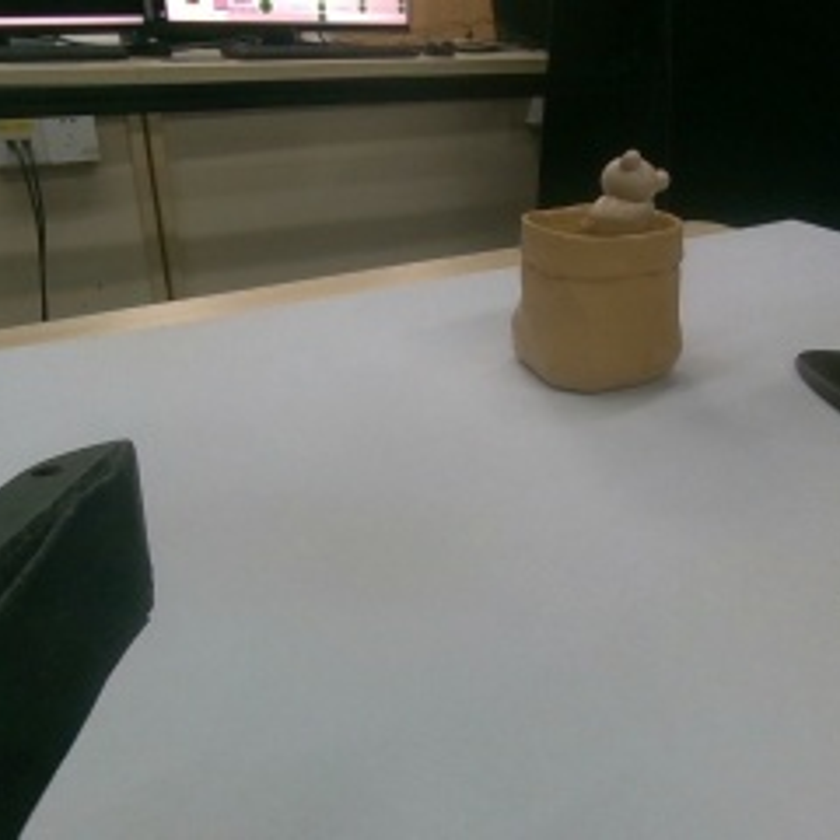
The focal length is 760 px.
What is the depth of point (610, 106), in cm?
134.3
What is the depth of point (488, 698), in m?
0.208
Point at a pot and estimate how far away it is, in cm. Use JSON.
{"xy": [596, 306], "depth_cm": 35.0}
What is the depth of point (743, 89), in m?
1.084
